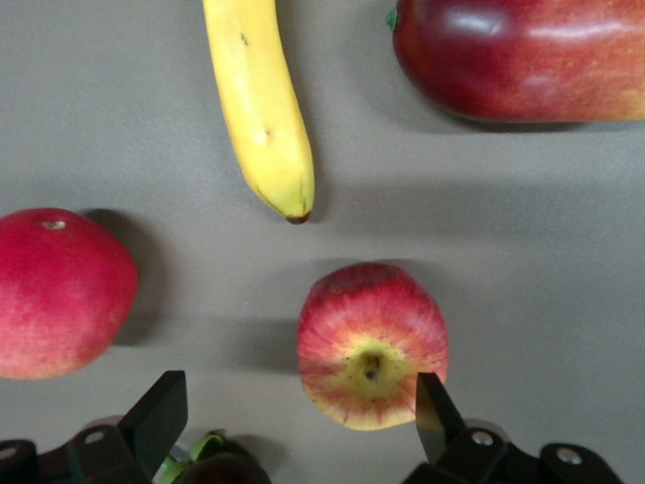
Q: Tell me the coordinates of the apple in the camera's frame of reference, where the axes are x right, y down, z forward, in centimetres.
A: 1.9, 3.9, 15.7
